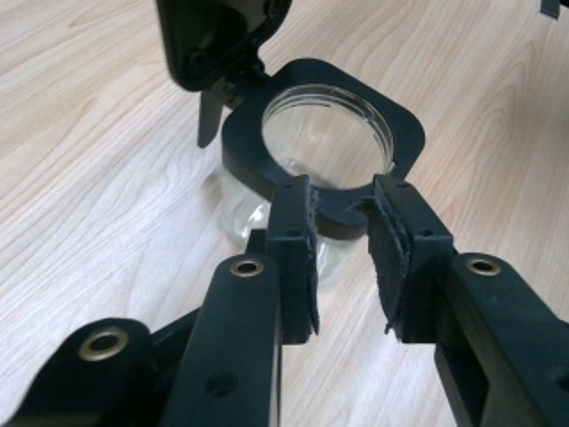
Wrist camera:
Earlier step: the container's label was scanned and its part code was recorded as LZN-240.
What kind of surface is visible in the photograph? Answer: A light wood-grain surface
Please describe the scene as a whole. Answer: A clear, round container with a black rim stands with its hinged black lid open on a light wood-grain surface. The two dark jaws of a gripper extend from the bottom of the view towards the near side of the rim. A small part of another dark object is visible at the top right edge.
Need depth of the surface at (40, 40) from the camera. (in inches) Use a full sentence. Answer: The surface at (40, 40) appears at a camera distance of 11.0 inches.
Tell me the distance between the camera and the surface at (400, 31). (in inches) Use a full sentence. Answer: The distance between the lens and the surface at (400, 31) is 13.5 inches.
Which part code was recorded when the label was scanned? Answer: LZN-240
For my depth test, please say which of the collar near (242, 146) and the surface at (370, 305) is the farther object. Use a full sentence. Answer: Of the collar near (242, 146) and the surface at (370, 305), the more distant from the viewpoint is the surface at (370, 305).
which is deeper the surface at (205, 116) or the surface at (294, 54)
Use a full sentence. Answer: When the surface at (205, 116) and the surface at (294, 54) are compared by camera distance, the farther is the surface at (294, 54).
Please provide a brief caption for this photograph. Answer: Gripper facing an open clear jar
